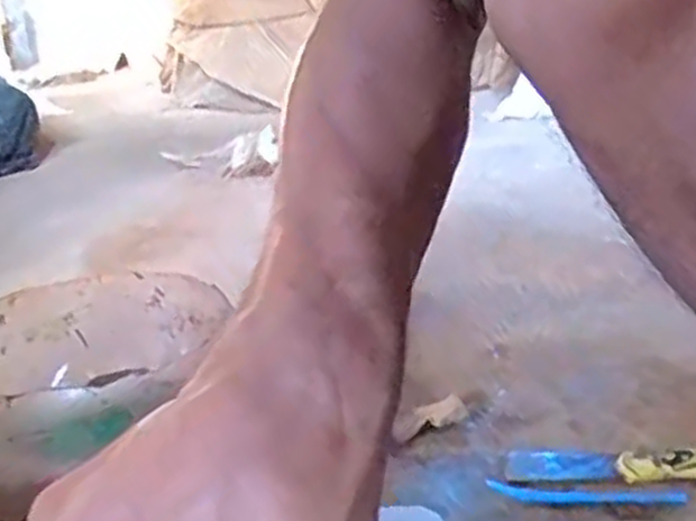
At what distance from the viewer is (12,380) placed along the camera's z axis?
0.760 metres

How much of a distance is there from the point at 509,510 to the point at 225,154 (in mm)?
1246

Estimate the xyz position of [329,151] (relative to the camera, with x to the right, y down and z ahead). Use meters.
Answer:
(-0.007, -0.039, 0.307)

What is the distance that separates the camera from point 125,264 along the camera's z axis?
1.238m

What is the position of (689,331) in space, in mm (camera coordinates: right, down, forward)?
(332, 69, 833)

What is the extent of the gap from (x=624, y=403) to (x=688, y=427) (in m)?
0.062

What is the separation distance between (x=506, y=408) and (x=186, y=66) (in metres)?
1.980

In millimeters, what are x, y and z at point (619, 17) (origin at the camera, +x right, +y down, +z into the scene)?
(71, -63, 223)

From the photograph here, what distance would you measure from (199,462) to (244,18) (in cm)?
228.6

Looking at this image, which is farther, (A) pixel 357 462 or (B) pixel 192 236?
(B) pixel 192 236

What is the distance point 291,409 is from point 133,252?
1.065m

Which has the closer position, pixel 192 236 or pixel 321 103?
pixel 321 103

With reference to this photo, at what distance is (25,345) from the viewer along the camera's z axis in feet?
2.491

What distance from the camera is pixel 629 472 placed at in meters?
0.625

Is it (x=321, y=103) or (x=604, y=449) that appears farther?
(x=604, y=449)

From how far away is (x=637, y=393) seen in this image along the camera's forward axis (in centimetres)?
74.4

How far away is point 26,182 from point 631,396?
1470mm

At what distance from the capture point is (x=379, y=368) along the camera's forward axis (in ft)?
0.815

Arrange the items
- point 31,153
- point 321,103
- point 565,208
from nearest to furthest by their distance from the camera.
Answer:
1. point 321,103
2. point 565,208
3. point 31,153

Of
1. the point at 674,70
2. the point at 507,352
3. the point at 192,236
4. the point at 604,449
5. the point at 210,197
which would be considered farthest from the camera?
the point at 210,197

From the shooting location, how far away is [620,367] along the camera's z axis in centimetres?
78.8

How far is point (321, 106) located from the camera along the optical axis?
32.2 cm

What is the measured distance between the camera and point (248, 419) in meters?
0.226
